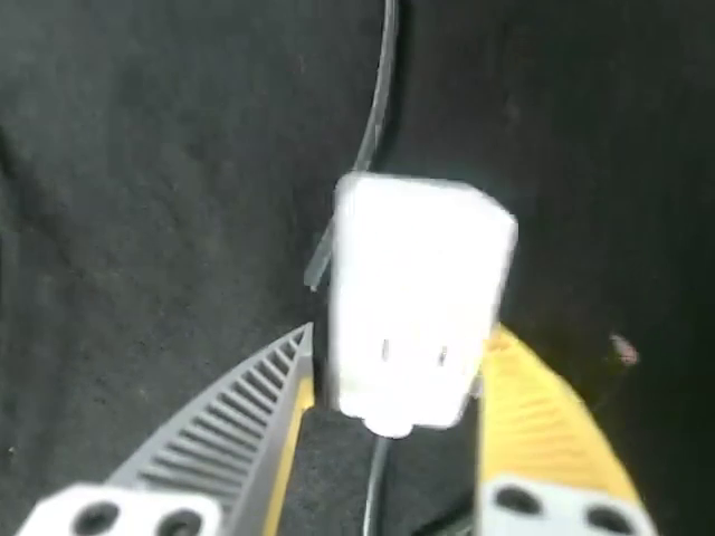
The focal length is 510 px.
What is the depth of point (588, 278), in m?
0.120
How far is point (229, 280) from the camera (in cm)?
12.5
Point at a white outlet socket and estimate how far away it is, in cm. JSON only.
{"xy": [419, 290], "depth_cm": 10.7}
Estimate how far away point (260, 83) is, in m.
0.115
